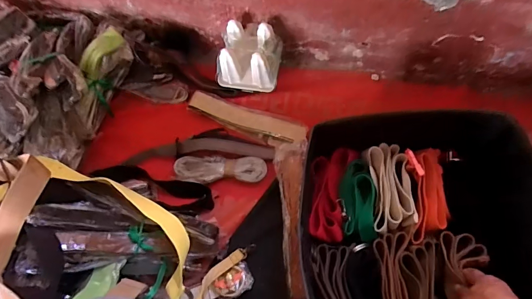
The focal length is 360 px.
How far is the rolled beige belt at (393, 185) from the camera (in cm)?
59.4
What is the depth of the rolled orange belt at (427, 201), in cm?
58.3
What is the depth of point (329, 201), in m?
0.579
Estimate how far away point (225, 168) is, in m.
0.670
